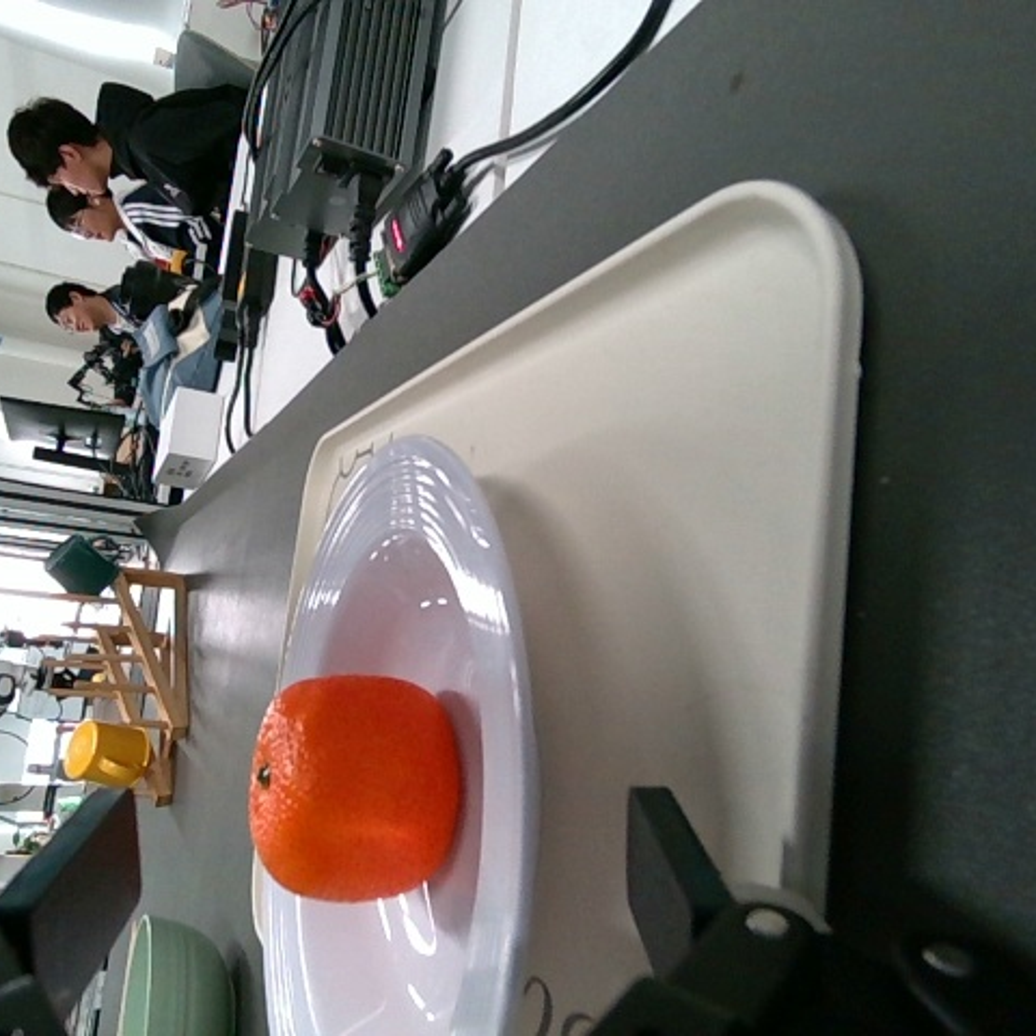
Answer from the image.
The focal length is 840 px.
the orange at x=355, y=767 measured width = 6.4 centimeters
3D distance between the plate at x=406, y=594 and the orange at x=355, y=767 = 7.2 centimeters
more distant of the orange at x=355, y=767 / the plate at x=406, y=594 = The plate
